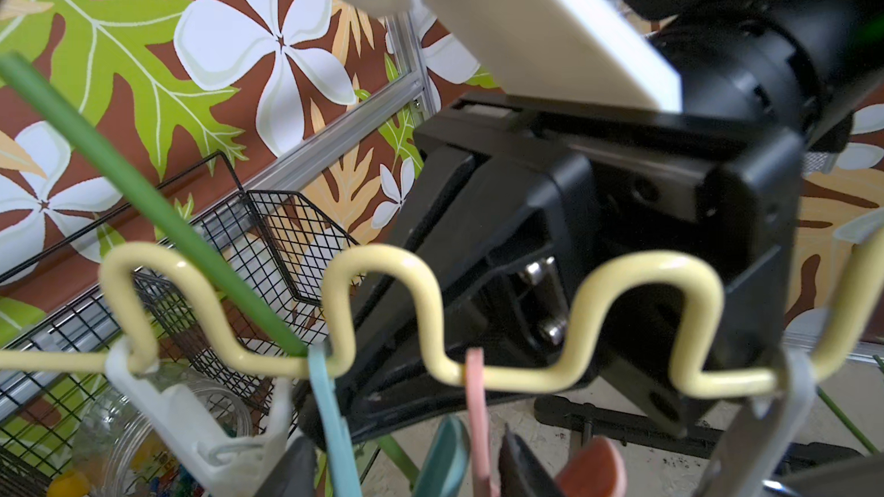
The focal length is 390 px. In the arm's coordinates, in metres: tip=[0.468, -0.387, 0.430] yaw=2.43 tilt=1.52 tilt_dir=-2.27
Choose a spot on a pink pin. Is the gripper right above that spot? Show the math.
Pink pin: at (478, 437)
Spot straight below the gripper: (419, 473)
Offset right in the picture ≈ 0.017 m
Offset up in the picture ≈ -0.005 m (measured in the arm's xy plane; from this camera angle, the point appears above the landing spot)
Picture right, in the arm's axes = (cos(yaw), sin(yaw)) = (cos(2.43), sin(2.43)) = (-0.757, 0.653)
Picture up, in the arm's axes = (-sin(yaw), cos(yaw)) = (-0.653, -0.757)
Move = offset right × picture right + offset up × picture up = 0.017 × (-0.757, 0.653) + (-0.005) × (-0.653, -0.757) = (-0.010, 0.015) m
New position = tip + move = (0.468, -0.387) + (-0.010, 0.015) = (0.458, -0.372) m
Length of the move = √((-0.010)² + 0.015²) = 0.018 m
Lined up (within 0.02 m)? 0.018 < 0.02, so yes
